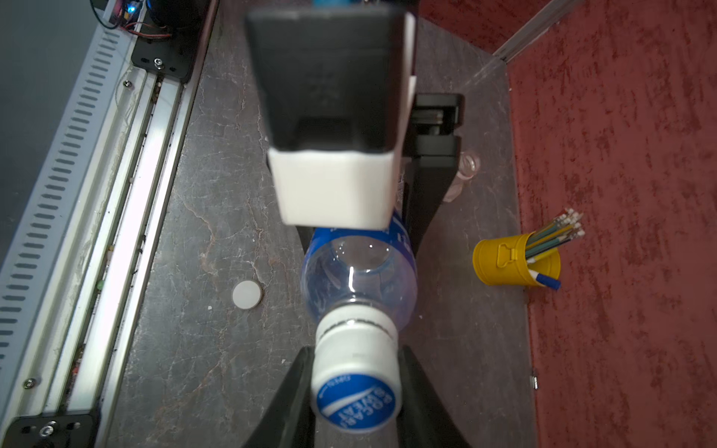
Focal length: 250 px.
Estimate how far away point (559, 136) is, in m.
0.587
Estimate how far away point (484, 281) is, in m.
0.524
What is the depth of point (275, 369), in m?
0.362
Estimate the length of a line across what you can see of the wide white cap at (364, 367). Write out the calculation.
Actual size ≈ 2.7 cm
Endpoints: (312, 371), (398, 366)
Size in pixels = √((398 - 312)² + (371 - 366)²) = 86 px
